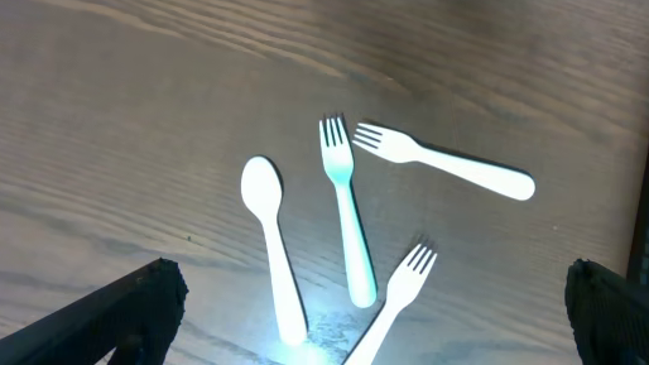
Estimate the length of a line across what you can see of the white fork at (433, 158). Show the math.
Real size ≈ 16.2 cm
Edges: (355, 133), (532, 191)
Size in pixels = sqrt((532 - 355)^2 + (191 - 133)^2) = 186 px
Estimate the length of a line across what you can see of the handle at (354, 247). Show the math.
Real size ≈ 10.4 cm
Edges: (342, 185), (366, 307)
Size in pixels = sqrt((366 - 342)^2 + (307 - 185)^2) = 124 px
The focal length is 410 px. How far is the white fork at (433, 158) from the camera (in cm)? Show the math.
Depth = focal length * real size / size in pixels = 410 * 16.2 / 186 = 35.7 cm
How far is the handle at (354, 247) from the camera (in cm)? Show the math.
Depth = focal length * real size / size in pixels = 410 * 10.4 / 124 = 34.4 cm
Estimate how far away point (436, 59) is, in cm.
37.2
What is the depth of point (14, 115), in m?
0.37
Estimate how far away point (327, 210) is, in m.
0.35
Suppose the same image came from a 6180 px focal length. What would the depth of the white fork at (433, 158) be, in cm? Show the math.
Depth = focal length * real size / size in pixels = 6180 * 16.2 / 186 = 538.3 cm
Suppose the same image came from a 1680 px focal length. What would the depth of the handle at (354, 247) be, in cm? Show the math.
Depth = focal length * real size / size in pixels = 1680 * 10.4 / 124 = 140.9 cm
